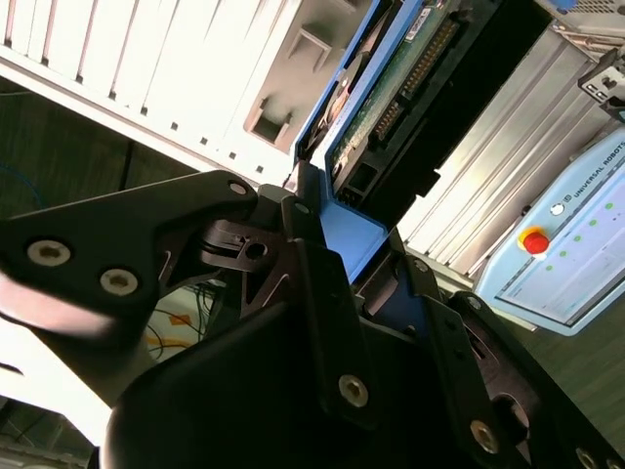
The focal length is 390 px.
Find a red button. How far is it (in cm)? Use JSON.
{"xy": [537, 243], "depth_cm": 50.1}
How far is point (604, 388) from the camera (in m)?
2.01
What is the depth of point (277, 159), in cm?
51.0
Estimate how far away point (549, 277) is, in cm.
56.1
